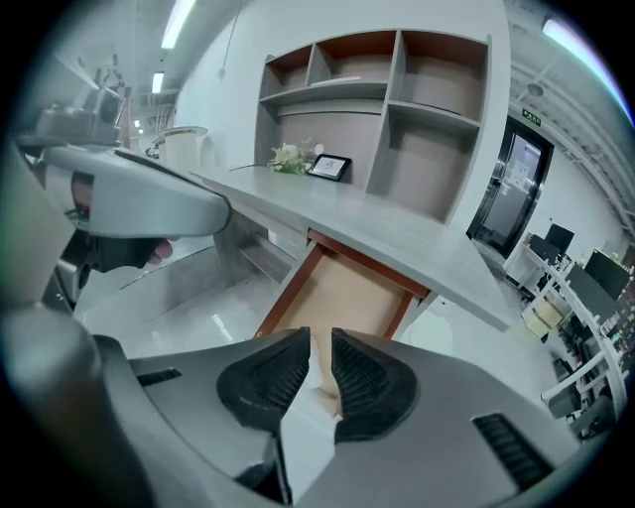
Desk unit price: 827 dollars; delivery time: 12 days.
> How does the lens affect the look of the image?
Wide fisheye distortion with dark corners
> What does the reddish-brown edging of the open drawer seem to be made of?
Wood or a wood-look material
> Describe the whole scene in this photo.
A gripper with two black fingers is in front of a pale desk with an open, empty-looking drawer. Shelves stand at the back of the desk, with white flowers and a small framed item or screen below them. To the right are a dark door and a work area with black monitors.
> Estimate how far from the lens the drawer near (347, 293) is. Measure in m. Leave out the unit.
0.272
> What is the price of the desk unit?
The desk unit costs 827 dollars.
